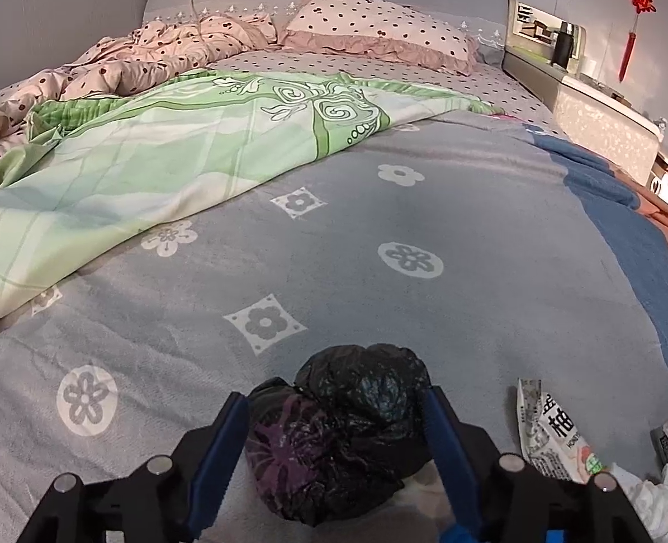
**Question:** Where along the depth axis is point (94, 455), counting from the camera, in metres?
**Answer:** 0.127 m

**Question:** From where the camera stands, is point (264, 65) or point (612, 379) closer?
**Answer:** point (612, 379)

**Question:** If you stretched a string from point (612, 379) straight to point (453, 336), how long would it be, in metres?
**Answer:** 0.126 m

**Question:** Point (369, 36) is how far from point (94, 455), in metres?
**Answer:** 1.420 m

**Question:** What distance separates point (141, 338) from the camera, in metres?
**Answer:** 0.184 m

